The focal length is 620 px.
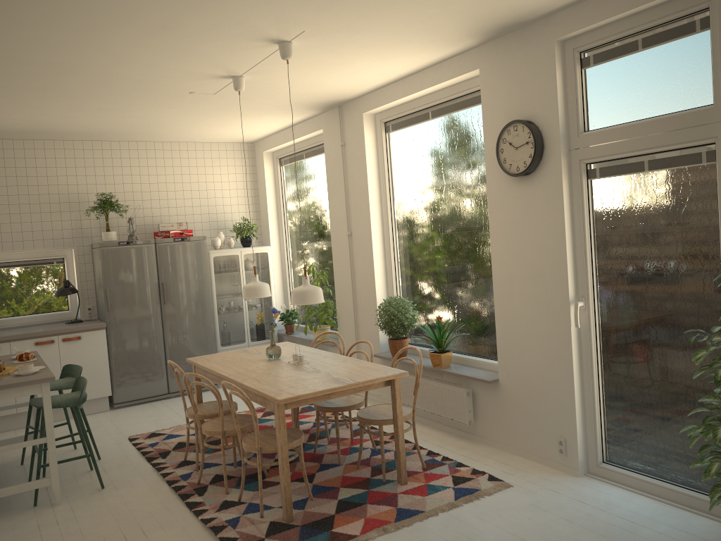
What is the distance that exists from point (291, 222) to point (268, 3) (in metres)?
4.40

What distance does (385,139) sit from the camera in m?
5.75

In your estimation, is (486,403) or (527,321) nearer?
(527,321)

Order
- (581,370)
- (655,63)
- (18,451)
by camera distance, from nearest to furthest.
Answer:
(655,63) < (581,370) < (18,451)

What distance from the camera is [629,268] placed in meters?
3.67

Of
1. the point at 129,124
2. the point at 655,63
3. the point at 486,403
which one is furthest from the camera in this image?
the point at 129,124

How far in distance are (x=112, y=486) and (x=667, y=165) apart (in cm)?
415

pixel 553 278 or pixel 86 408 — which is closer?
pixel 553 278

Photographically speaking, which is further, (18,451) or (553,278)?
(18,451)

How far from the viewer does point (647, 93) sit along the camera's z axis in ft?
11.4

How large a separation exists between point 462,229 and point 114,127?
146 inches

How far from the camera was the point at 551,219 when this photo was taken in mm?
3983

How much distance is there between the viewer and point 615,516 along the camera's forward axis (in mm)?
3424

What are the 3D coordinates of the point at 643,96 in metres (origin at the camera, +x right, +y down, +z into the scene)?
(1.59, -0.95, 3.50)

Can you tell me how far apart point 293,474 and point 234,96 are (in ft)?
10.3

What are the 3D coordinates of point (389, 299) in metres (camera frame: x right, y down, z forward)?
(0.25, 0.30, 5.46)

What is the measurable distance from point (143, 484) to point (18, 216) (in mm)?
3591

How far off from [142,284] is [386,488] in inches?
152

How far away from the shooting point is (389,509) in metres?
3.70

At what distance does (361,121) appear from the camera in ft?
18.9

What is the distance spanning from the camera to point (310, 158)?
705cm

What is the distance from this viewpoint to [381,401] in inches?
230

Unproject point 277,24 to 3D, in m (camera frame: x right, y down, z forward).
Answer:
(-0.49, -1.41, 3.64)
